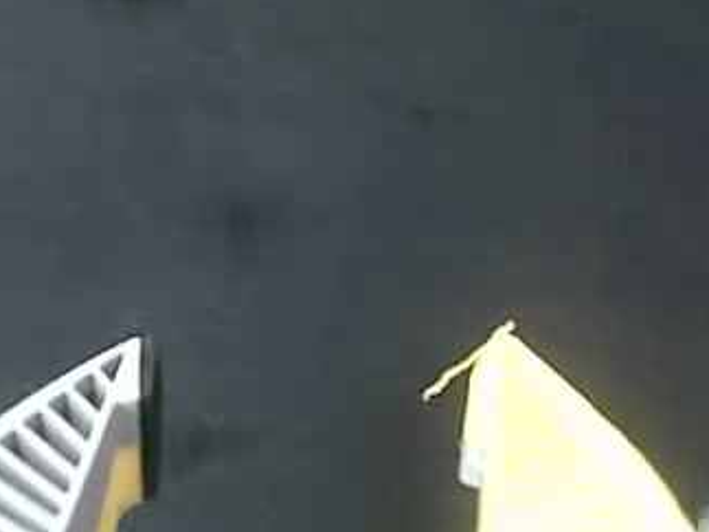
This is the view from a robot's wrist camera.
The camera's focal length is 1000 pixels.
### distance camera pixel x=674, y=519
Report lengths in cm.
The depth is 9.7 cm.

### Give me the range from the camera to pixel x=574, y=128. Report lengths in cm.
Maybe 20.1 cm.

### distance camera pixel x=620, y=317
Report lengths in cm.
Roughly 18.7 cm from the viewpoint.

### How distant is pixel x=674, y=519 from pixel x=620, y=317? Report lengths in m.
That's roughly 0.092 m.

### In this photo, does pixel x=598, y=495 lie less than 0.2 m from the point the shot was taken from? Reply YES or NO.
YES

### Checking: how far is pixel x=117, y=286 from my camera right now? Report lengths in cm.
Pixel x=117, y=286 sits about 18.9 cm away.

